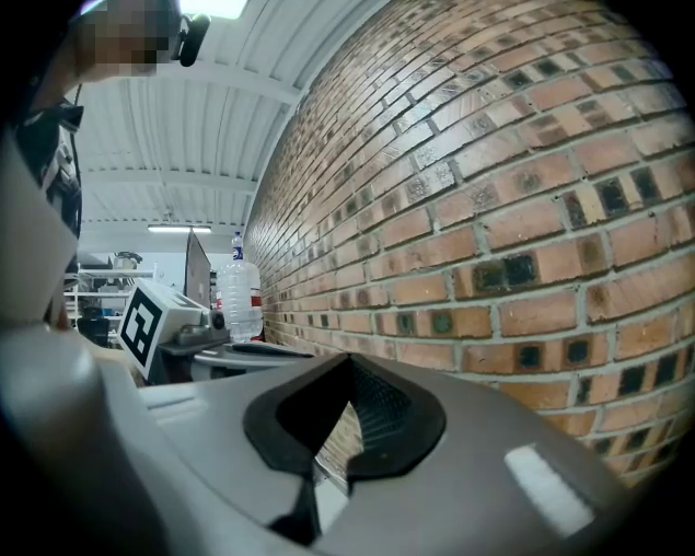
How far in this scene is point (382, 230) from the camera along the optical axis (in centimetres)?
34.0

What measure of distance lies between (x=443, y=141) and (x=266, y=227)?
1328 mm

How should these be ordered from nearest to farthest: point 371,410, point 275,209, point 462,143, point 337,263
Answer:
point 371,410 → point 462,143 → point 337,263 → point 275,209

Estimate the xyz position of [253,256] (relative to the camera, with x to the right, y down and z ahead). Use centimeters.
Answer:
(-110.3, -24.7, 178.2)

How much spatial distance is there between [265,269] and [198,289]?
0.801 meters

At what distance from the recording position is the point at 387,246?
0.332 m

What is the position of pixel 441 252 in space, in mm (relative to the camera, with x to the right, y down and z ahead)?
(154, -42, 247)

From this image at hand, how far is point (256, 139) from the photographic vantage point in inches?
56.92

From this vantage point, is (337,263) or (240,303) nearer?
(337,263)

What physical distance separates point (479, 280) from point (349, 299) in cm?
30.2

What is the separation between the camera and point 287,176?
33.85 inches

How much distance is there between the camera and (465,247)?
0.217m

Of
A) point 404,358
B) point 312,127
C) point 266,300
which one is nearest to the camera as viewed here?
point 404,358

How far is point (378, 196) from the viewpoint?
345mm

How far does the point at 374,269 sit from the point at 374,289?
0.044m

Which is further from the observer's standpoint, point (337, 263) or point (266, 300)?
point (266, 300)

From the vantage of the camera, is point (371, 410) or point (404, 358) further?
point (404, 358)

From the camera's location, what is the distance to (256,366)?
0.107m

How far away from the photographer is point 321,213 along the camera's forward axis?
542 mm

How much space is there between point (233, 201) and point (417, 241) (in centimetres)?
342.3

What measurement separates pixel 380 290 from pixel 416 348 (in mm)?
139

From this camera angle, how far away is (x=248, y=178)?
206.7 cm

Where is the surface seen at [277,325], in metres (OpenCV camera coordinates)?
(-0.459, 0.312, 1.017)
